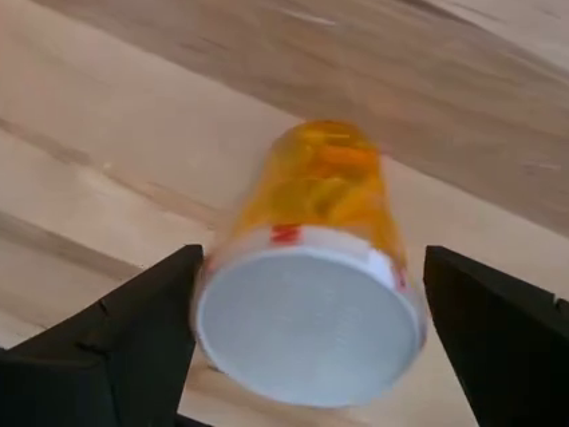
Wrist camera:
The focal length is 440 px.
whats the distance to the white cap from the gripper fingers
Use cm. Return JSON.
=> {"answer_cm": 3.3}
